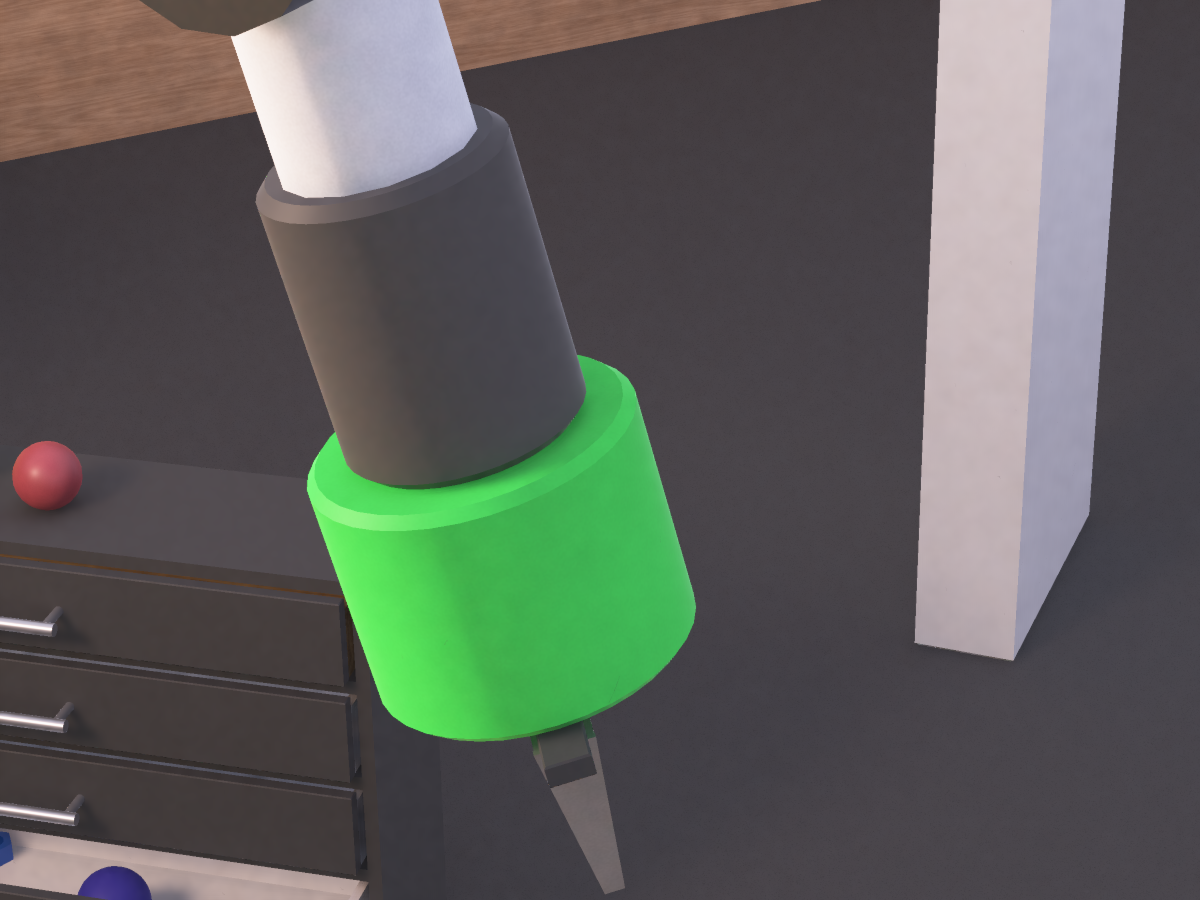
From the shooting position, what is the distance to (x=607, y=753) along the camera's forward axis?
2.848m

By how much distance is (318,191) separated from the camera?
622mm

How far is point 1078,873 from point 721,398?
42.74 inches

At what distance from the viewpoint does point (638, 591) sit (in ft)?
2.173

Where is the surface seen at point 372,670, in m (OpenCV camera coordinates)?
(-0.055, 0.053, 0.685)

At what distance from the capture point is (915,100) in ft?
15.028

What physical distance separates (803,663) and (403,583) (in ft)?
7.784

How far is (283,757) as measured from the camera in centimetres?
229.5

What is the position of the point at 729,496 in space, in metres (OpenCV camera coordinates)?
(0.153, 0.055, 3.346)

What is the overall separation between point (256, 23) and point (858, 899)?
2115 millimetres

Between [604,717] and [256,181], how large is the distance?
1635 millimetres

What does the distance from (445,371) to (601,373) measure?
2.33 inches

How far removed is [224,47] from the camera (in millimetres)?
4508

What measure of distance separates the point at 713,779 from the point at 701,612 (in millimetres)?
333

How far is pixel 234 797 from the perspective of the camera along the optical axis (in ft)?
7.631

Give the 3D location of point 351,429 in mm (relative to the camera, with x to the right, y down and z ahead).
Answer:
(-57, -5, 649)

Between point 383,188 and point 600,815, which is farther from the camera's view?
point 600,815

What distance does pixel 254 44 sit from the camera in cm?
60.9

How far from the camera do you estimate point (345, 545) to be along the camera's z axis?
2.151ft

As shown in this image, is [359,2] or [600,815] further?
[600,815]
